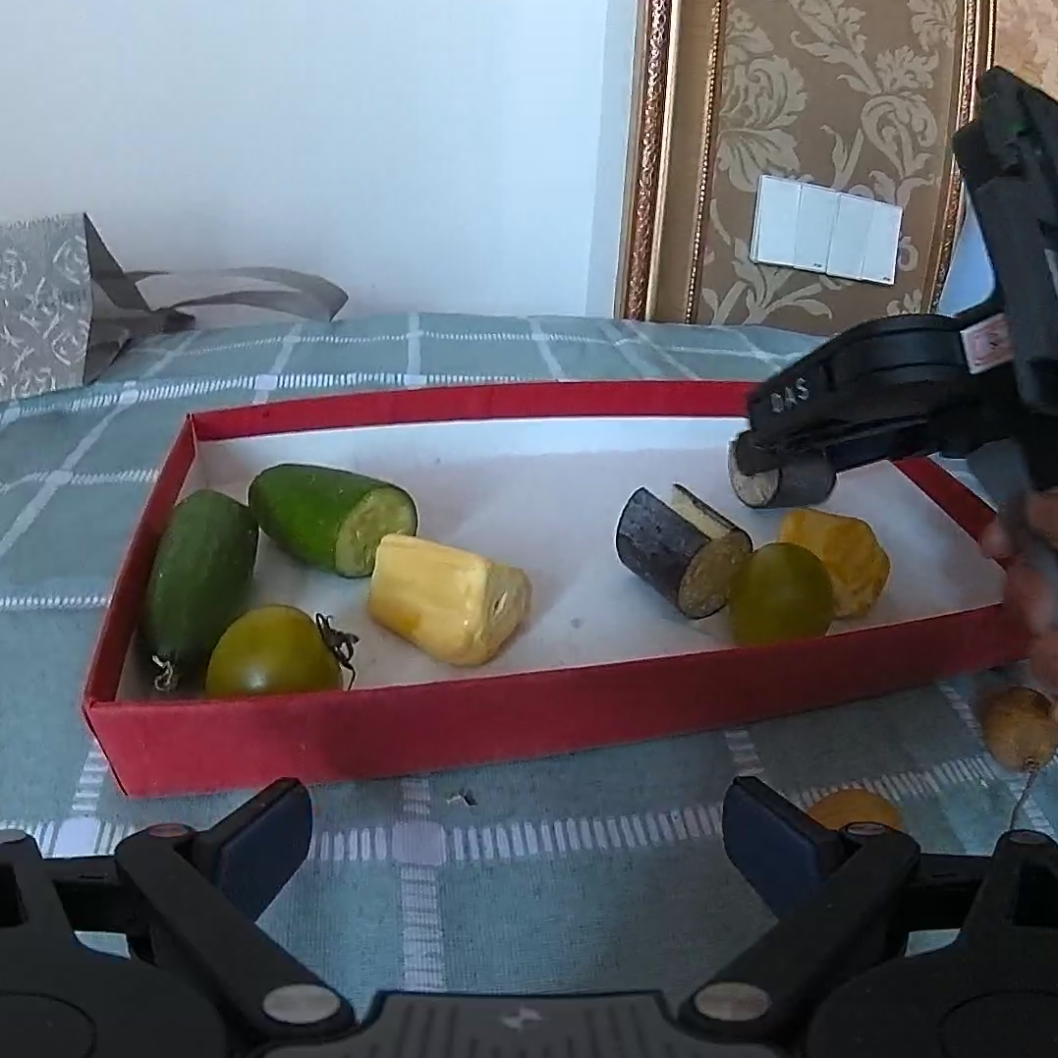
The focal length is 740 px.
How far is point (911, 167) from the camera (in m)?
0.59
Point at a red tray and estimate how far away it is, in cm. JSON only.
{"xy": [528, 715], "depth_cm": 17.5}
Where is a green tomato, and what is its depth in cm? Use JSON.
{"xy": [272, 653], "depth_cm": 17.2}
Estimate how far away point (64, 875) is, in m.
0.08
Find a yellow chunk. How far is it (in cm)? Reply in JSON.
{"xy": [451, 599], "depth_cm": 20.4}
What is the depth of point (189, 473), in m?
0.28
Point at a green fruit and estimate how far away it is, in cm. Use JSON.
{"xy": [780, 592], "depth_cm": 21.2}
